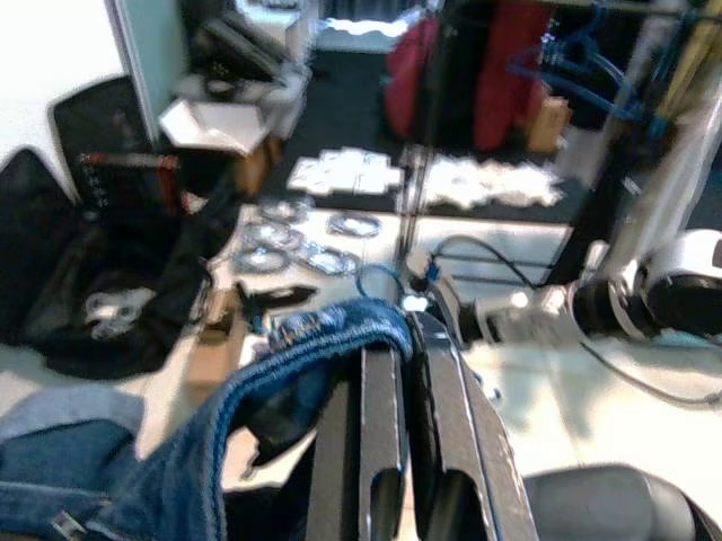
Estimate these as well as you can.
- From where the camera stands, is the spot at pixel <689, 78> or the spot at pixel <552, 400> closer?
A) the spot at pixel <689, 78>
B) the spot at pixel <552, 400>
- A)
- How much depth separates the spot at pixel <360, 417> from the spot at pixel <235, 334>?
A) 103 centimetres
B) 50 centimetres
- A)
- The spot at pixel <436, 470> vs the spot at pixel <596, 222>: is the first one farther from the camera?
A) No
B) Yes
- A)
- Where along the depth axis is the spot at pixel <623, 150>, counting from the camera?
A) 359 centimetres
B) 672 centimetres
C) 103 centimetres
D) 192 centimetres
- C)
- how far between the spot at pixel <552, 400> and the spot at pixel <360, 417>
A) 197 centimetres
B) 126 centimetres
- B)
